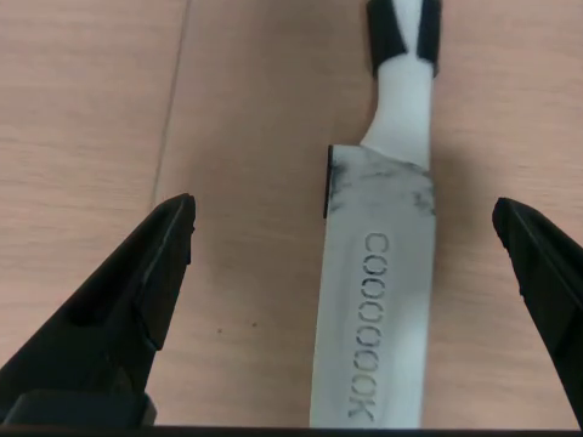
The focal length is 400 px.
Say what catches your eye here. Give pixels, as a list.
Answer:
- knife [374,302]

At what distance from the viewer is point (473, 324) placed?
0.559 ft

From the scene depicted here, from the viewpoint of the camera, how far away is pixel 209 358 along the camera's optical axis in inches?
6.97

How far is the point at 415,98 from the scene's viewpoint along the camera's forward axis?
175mm

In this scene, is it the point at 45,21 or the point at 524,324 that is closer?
the point at 524,324

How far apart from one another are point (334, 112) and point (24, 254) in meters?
0.164

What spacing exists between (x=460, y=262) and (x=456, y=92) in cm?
8.5

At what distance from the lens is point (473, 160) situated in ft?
0.611

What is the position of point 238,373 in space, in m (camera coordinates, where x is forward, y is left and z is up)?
(0.175, 0.023, -0.068)

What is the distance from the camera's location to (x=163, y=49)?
0.208 metres

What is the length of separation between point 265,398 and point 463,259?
0.354ft

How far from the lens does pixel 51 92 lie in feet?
0.702

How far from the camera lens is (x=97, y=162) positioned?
0.204m

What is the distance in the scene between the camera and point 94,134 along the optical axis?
207mm

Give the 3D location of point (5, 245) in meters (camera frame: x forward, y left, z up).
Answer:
(0.197, 0.136, -0.013)

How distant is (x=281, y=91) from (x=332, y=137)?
35mm
